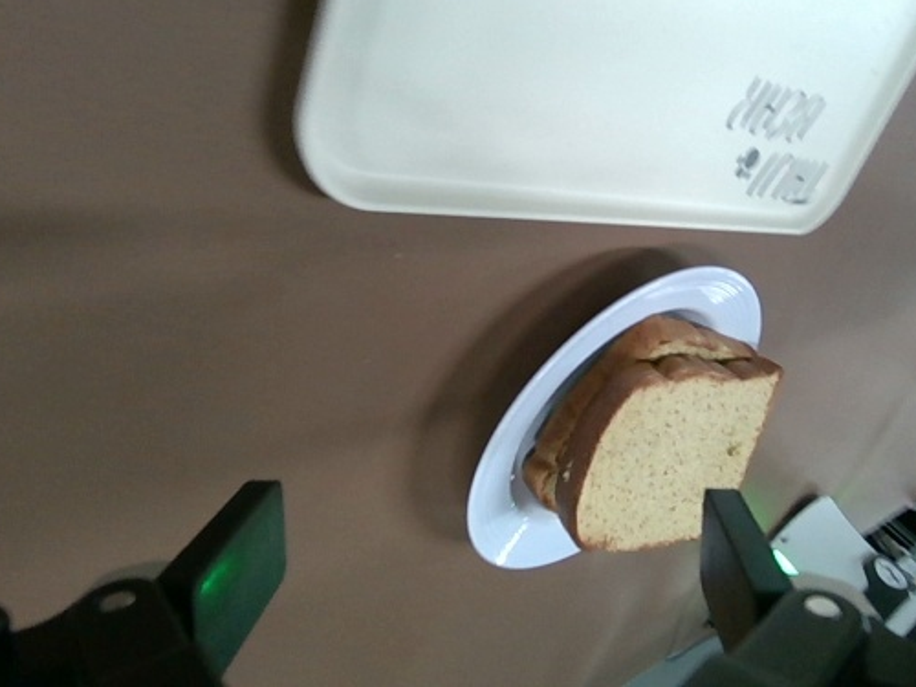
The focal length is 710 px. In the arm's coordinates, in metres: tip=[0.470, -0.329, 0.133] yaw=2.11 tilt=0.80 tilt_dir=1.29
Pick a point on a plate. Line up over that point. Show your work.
Plate: at (515, 495)
Where the gripper would land: (287, 243)
Error right in the picture ~ 0.079 m
Error up in the picture ~ -0.200 m
Picture right, in the arm's axes = (cos(yaw), sin(yaw)) = (cos(2.11), sin(2.11)) = (-0.513, 0.858)
Picture up, in the arm's axes = (-sin(yaw), cos(yaw)) = (-0.858, -0.513)
Move = error right * picture right + error up * picture up = 0.079 * (-0.513, 0.858) + (-0.200) * (-0.858, -0.513) = (0.131, 0.170) m
Goal = tip + move = (0.470, -0.329) + (0.131, 0.170) = (0.601, -0.159) m
Length of the move = sqrt(0.131**2 + 0.170**2) = 0.215 m
Lined up before moving (within 0.02 m)? 0.215 >= 0.02, so no
